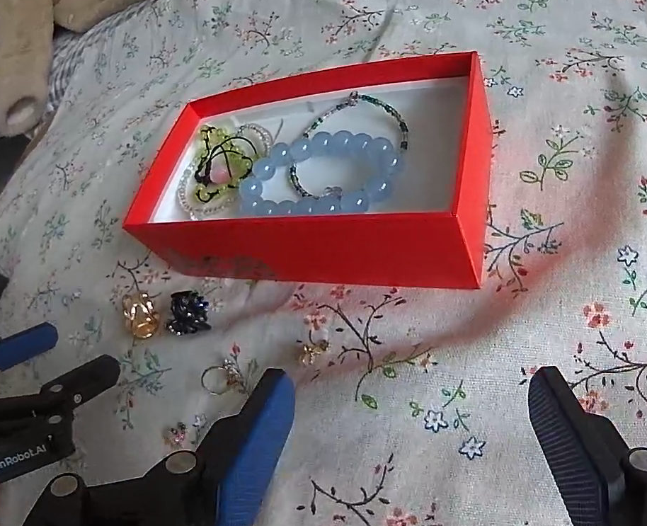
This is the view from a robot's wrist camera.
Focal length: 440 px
real distance point (491, 417) to point (617, 311): 0.065 m
point (303, 245) camera range: 0.180 m
real distance point (303, 245) to point (87, 117): 0.449 m
depth at point (605, 47): 0.229 m
camera proximity point (87, 117) vs point (612, 492): point (612, 492)
point (617, 311) distance from viewpoint: 0.141 m
